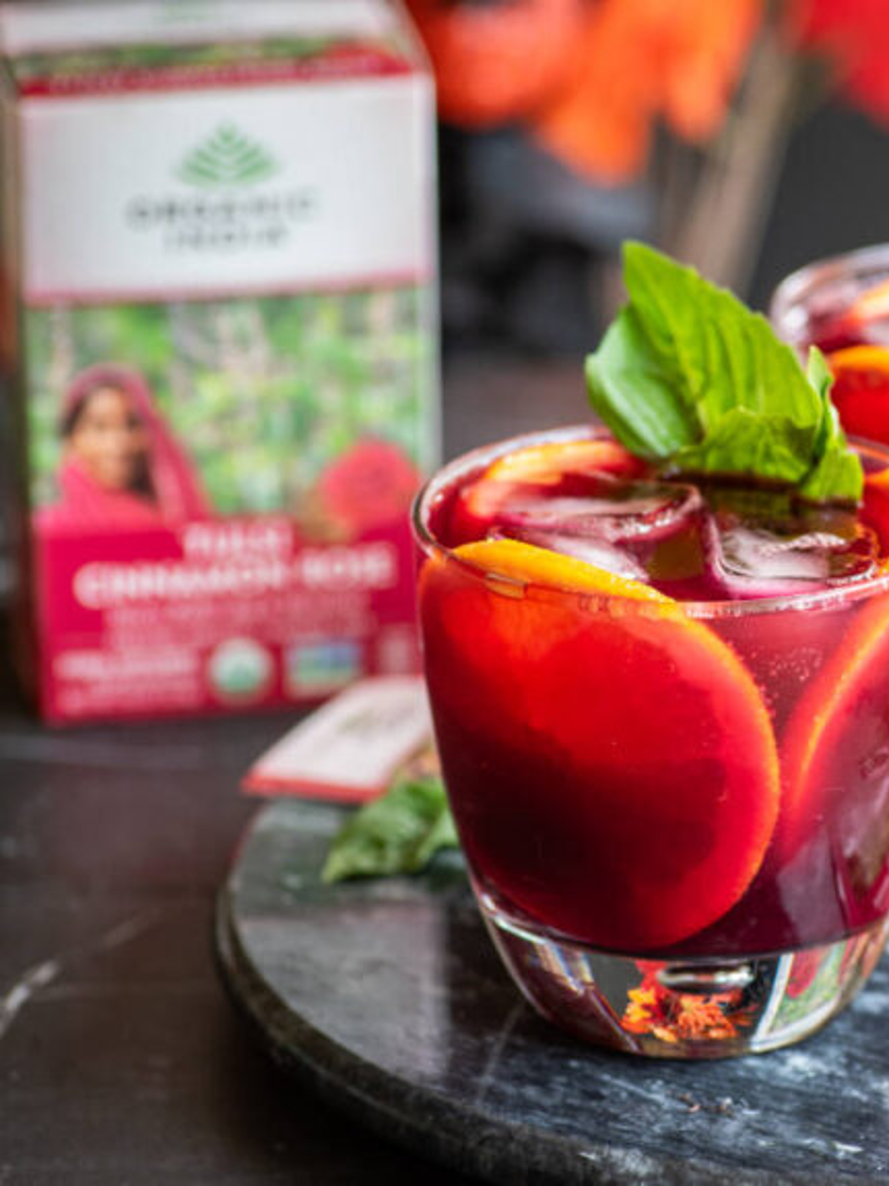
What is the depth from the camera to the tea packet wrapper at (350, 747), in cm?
90.4
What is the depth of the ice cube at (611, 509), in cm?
79.1
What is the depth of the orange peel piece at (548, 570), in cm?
76.1
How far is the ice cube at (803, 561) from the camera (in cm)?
77.9
